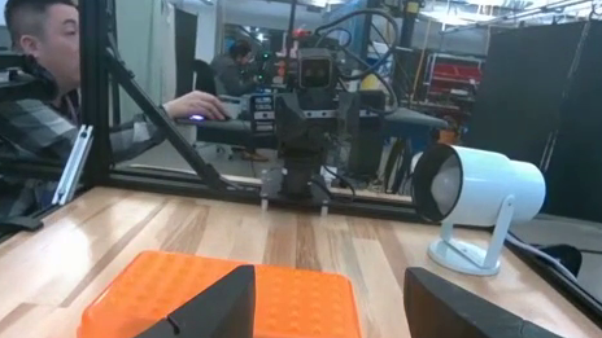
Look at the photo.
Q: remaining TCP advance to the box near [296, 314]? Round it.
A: approximately 18 cm
